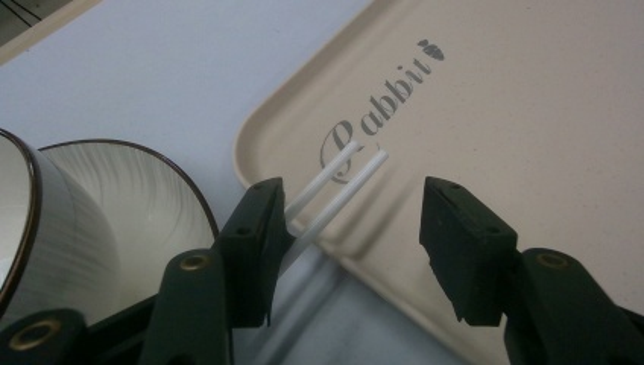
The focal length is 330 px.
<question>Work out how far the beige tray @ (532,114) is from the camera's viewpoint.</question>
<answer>Around 0.153m</answer>
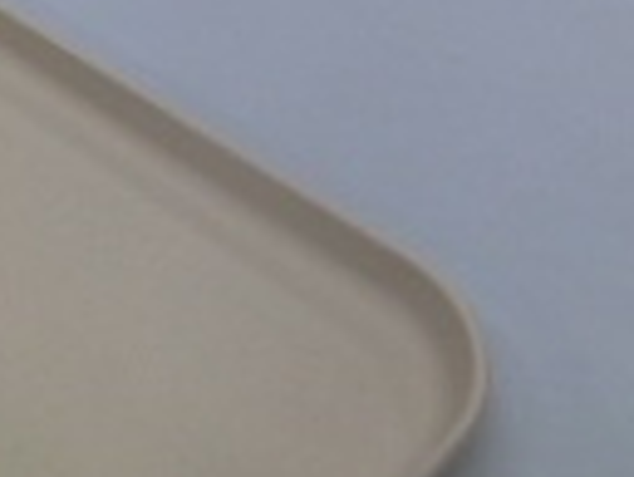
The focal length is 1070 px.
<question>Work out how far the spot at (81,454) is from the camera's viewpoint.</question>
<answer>Around 0.202m</answer>
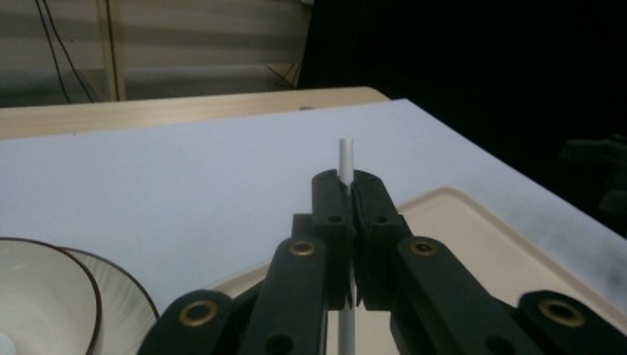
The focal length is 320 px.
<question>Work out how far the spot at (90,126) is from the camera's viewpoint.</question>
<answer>Around 0.387m</answer>
